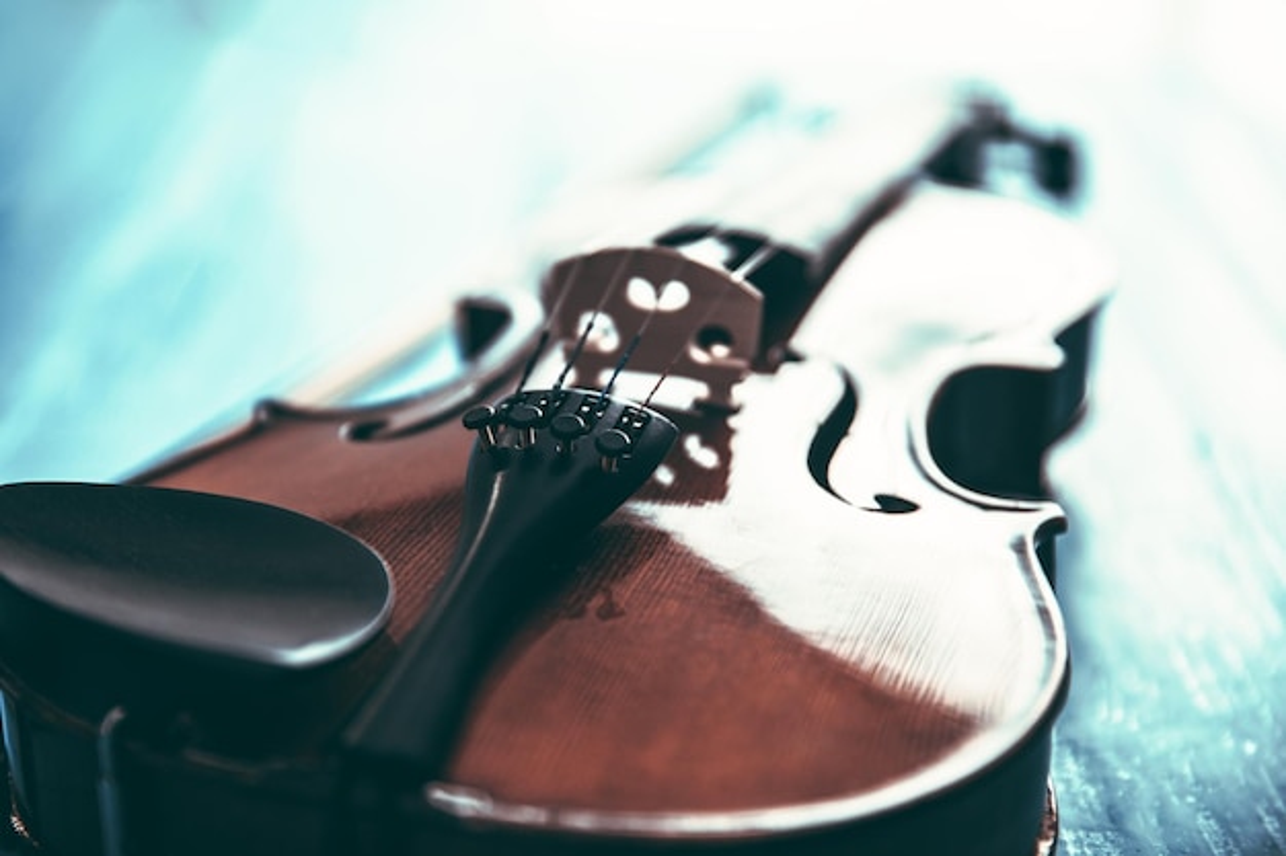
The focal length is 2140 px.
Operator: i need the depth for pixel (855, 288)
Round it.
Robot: 45 centimeters.
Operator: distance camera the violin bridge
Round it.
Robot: 40 centimeters.
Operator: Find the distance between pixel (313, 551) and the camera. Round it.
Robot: 32 centimeters.
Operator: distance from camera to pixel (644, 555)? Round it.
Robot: 33 centimeters.
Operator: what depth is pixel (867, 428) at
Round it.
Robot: 38 centimeters.
